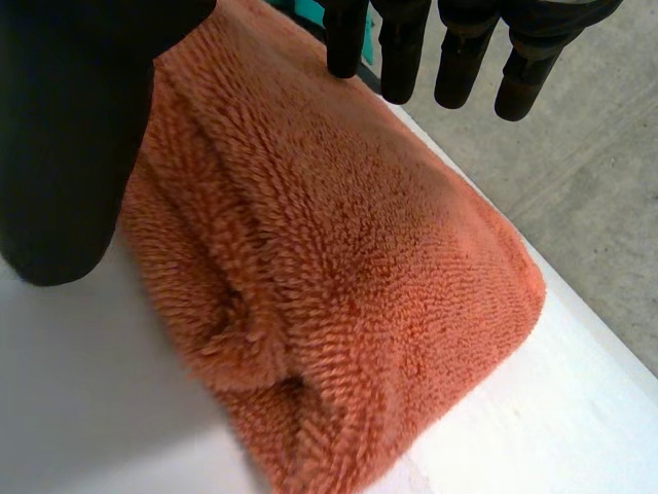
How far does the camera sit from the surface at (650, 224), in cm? Roughly 51.6 cm.
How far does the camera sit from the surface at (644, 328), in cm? Roughly 52.0 cm.
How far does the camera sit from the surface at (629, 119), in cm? Roughly 52.9 cm.
